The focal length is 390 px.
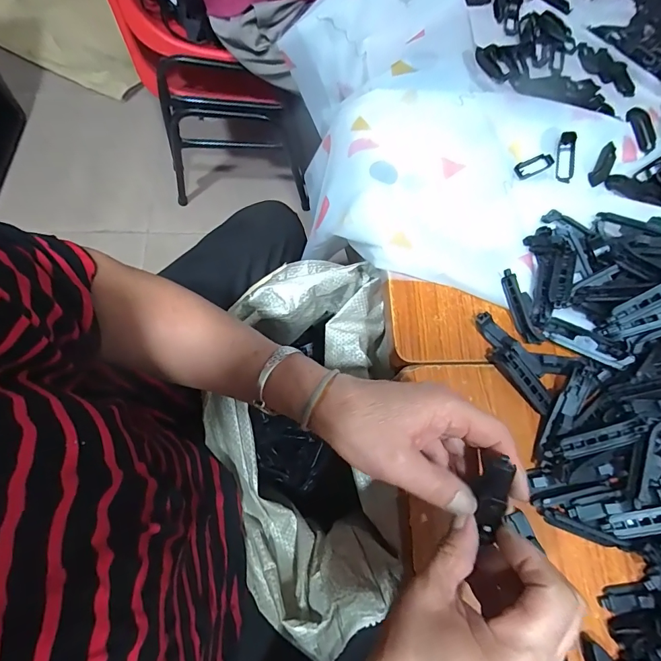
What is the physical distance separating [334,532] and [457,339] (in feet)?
0.76

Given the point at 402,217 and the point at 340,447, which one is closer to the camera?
the point at 340,447

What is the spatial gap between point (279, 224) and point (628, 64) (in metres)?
0.50

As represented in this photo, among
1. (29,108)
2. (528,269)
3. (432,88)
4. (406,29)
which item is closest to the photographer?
(528,269)

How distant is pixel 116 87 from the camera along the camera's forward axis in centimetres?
114.7

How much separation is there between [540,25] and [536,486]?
0.59m

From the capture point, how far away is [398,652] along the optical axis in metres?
0.21

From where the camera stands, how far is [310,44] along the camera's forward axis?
506 mm

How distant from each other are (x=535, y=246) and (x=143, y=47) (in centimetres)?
79.2

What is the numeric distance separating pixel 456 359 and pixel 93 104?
1382 millimetres

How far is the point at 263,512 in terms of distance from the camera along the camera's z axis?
0.42 m

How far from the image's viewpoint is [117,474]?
22.5 centimetres

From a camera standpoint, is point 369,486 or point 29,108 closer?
point 369,486

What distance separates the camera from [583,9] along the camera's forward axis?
554mm

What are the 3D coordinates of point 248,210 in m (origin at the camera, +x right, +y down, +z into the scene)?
(-0.120, -0.175, 0.572)

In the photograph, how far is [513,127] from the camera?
1.419 ft

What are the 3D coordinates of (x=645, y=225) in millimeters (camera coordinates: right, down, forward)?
(323, -108, 403)

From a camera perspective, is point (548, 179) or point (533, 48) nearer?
point (548, 179)

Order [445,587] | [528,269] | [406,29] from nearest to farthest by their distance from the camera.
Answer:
1. [445,587]
2. [528,269]
3. [406,29]

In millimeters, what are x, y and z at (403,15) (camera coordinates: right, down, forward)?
(94, -406, 506)

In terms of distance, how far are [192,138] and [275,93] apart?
232 mm

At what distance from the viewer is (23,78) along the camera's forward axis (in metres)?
1.18

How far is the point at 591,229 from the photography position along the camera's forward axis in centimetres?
41.5
